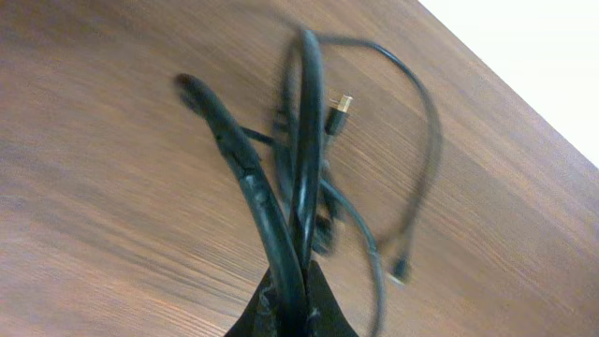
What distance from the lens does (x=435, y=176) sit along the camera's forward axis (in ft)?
1.169

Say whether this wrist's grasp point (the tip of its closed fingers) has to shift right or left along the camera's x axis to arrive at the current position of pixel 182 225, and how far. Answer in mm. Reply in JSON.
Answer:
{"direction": "left", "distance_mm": 93}

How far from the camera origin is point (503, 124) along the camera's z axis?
1.385 feet

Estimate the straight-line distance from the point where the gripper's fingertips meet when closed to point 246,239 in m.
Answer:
0.172

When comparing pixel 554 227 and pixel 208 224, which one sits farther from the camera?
pixel 554 227

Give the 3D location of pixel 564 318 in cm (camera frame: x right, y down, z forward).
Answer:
(35.6, 20.1, 40.5)

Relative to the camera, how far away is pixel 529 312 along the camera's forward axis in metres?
0.380

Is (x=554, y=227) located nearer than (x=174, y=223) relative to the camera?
No

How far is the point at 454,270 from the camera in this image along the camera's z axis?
1.128 feet

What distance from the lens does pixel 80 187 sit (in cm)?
21.9

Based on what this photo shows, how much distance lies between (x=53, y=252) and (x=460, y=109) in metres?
0.441

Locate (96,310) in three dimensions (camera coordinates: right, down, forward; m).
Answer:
(-0.142, 0.099, 0.210)

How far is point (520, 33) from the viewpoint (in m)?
0.370

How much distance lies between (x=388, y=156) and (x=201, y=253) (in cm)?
21.4

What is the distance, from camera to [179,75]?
10.24 inches

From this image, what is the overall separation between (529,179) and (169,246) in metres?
0.468

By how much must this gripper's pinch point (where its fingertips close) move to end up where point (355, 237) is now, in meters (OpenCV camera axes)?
(0.055, 0.034, 0.205)

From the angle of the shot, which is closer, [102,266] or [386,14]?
[102,266]

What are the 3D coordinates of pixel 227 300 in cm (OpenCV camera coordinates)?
(-5.9, 10.6, 24.5)

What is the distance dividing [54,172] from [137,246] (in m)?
0.078

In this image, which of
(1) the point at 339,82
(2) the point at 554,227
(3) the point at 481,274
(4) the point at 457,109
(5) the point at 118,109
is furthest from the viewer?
(2) the point at 554,227

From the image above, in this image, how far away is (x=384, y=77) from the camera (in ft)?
1.149

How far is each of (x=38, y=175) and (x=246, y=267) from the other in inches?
6.49

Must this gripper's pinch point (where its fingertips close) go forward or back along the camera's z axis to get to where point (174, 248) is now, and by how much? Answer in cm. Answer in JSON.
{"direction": "forward", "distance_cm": 14.1}

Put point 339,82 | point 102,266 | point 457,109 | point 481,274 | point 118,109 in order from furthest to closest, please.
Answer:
1. point 457,109
2. point 481,274
3. point 339,82
4. point 118,109
5. point 102,266

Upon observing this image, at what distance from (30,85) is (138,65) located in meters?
0.074

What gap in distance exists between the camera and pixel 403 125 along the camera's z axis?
350mm
